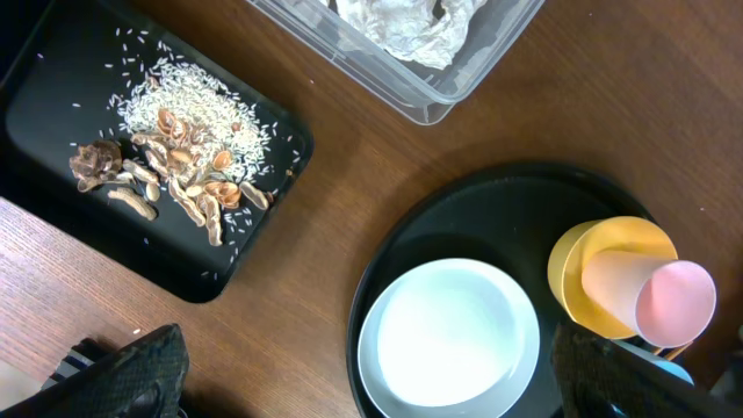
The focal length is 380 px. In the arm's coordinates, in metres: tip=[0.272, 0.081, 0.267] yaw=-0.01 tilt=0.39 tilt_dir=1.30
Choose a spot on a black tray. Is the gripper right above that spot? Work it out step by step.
Black tray: at (60, 77)
Spot straight below the gripper: (342, 220)
Gap right in the picture: about -0.247 m
Gap up in the picture: about 0.129 m
Picture right, in the arm's axes = (cos(yaw), sin(yaw)) = (cos(-0.01), sin(-0.01)) = (1.000, -0.010)
Picture up, in the arm's axes = (-sin(yaw), cos(yaw)) = (0.010, 1.000)
Move = gap right * picture right + gap up * picture up = -0.247 * (1.000, -0.010) + 0.129 * (0.010, 1.000) = (-0.246, 0.131) m
Goal = tip + move = (0.272, 0.081) + (-0.246, 0.131) = (0.026, 0.212) m
Distance to move = sqrt((-0.246)^2 + 0.131^2) = 0.279 m
Lined up (within 0.02 m)? 0.279 >= 0.02, so no
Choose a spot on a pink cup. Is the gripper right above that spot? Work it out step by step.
Pink cup: at (654, 290)
Spot straight below the gripper: (342, 220)
Gap right in the picture: about 0.261 m
Gap up in the picture: about -0.051 m
Picture right, in the arm's axes = (cos(yaw), sin(yaw)) = (cos(-0.01), sin(-0.01)) = (1.000, -0.010)
Picture up, in the arm's axes = (-sin(yaw), cos(yaw)) = (0.010, 1.000)
Move = gap right * picture right + gap up * picture up = 0.261 * (1.000, -0.010) + (-0.051) * (0.010, 1.000) = (0.260, -0.054) m
Goal = tip + move = (0.272, 0.081) + (0.260, -0.054) = (0.532, 0.027) m
Distance to move = sqrt(0.260^2 + (-0.054)^2) = 0.266 m
Lined up (within 0.02 m)? 0.266 >= 0.02, so no
